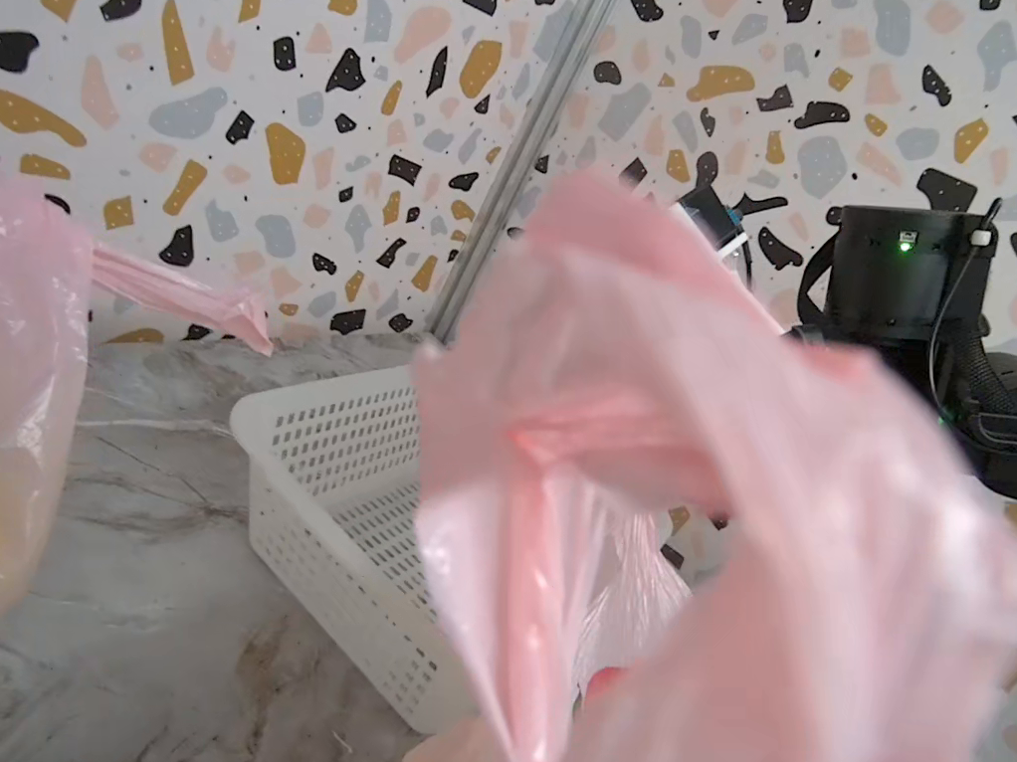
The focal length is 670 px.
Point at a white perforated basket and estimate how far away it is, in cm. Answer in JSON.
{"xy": [326, 436], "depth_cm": 52.8}
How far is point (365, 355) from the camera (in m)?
0.791
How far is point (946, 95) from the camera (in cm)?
69.4
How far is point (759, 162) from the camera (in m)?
0.776
